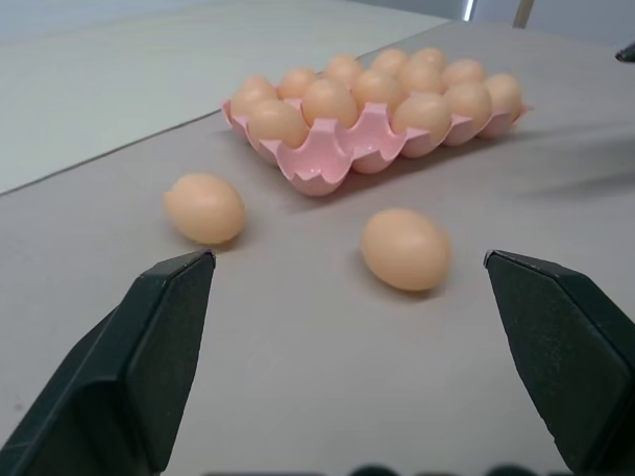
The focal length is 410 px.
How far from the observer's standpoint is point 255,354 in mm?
182

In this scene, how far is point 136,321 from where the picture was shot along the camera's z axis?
0.07 metres

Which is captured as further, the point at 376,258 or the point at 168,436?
the point at 376,258

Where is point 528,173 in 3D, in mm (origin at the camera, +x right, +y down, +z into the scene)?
(161, -50, 314)

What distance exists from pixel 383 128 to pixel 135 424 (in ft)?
0.91

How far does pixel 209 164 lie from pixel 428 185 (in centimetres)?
16.4

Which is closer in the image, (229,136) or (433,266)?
(433,266)

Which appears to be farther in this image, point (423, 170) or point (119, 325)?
point (423, 170)

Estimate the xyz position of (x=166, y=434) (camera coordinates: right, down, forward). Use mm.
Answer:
(-26, 34, 70)

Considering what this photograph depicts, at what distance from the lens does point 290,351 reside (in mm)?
183

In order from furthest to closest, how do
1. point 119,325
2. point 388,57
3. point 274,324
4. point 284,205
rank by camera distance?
point 388,57 > point 284,205 > point 274,324 > point 119,325

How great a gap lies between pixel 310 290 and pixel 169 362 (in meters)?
0.14

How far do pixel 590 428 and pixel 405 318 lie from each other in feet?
0.44

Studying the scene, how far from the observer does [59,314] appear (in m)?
0.20

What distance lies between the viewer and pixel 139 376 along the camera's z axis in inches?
2.40

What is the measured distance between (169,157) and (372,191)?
158mm

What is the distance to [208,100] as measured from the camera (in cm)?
39.9

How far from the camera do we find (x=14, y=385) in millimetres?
166

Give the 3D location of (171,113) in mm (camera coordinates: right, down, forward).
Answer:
(-134, -115, 374)

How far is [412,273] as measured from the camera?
202 millimetres

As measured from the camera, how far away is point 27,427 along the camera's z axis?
53 mm

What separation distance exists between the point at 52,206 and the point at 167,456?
0.25 metres

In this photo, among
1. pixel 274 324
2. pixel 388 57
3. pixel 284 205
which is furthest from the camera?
pixel 388 57
